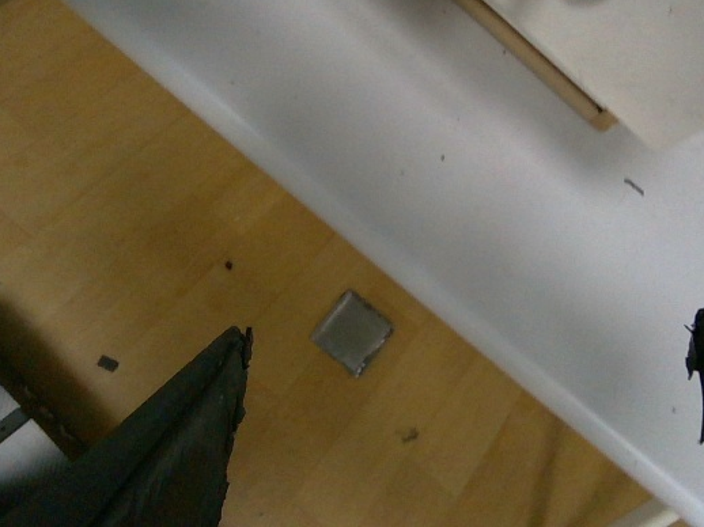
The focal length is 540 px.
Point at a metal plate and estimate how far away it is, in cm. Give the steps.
Pixel: (351, 333)
Edges: (333, 358), (373, 307)
Apparent span = sqrt((373 - 333)**2 + (358 - 307)**2) = 65 px
Physical span ~ 12.6 cm
Distance = focal length * physical span / apparent span = 540 * 12.6 / 65 = 104.7 cm
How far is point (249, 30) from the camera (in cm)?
28.8
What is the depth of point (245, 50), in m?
0.28
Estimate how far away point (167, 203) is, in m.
1.03
